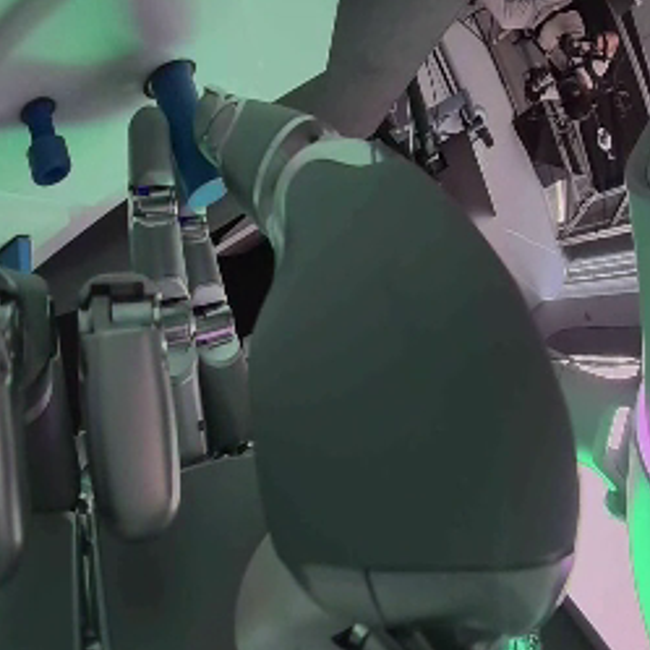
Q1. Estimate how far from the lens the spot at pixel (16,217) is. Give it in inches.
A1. 4.7 in

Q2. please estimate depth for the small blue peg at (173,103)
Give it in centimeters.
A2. 10.5 cm

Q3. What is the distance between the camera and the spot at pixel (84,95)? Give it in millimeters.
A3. 85 mm

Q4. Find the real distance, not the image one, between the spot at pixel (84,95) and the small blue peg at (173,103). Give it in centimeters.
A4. 3.2 cm

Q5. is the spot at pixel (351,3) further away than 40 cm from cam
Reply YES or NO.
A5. NO

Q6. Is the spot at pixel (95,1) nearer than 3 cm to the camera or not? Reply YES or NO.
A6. NO

